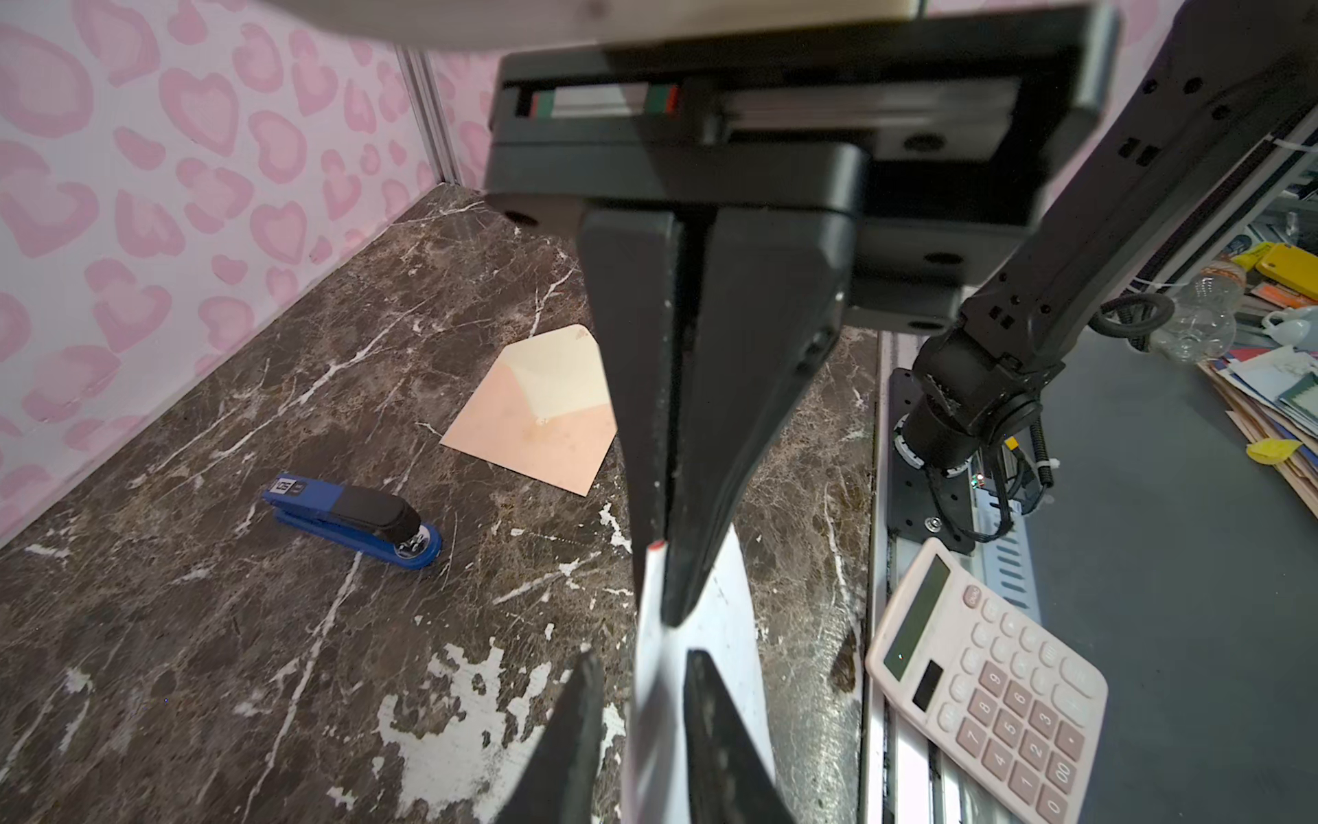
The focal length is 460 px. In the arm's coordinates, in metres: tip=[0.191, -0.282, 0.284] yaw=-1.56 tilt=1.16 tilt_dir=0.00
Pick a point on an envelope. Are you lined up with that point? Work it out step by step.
Envelope: pixel (533, 421)
Spot straight below the gripper: (637, 679)
Gap right in the picture ≈ -0.103 m
Gap up in the picture ≈ 0.278 m
Picture right, in the arm's axes = (cos(yaw), sin(yaw)) = (cos(-1.56), sin(-1.56)) = (0.011, -1.000)
Picture up, in the arm's axes = (-sin(yaw), cos(yaw)) = (1.000, 0.011)
Move = gap right × picture right + gap up × picture up = -0.103 × (0.011, -1.000) + 0.278 × (1.000, 0.011) = (0.277, 0.106) m
New position = tip + move = (0.191, -0.282) + (0.277, 0.106) = (0.468, -0.176) m
Distance to move = √(0.277² + 0.106²) = 0.297 m
Lined up (within 0.02 m)? 0.297 ≥ 0.02, so no
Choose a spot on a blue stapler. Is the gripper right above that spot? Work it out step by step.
Blue stapler: pixel (364, 519)
Spot straight below the gripper: (637, 679)
Gap right in the picture ≈ -0.202 m
Gap up in the picture ≈ 0.147 m
Picture right, in the arm's axes = (cos(yaw), sin(yaw)) = (cos(-1.56), sin(-1.56)) = (0.011, -1.000)
Picture up, in the arm's axes = (-sin(yaw), cos(yaw)) = (1.000, 0.011)
Move = gap right × picture right + gap up × picture up = -0.202 × (0.011, -1.000) + 0.147 × (1.000, 0.011) = (0.145, 0.204) m
New position = tip + move = (0.191, -0.282) + (0.145, 0.204) = (0.336, -0.078) m
Distance to move = √(0.145² + 0.204²) = 0.250 m
Lined up (within 0.02 m)? 0.250 ≥ 0.02, so no
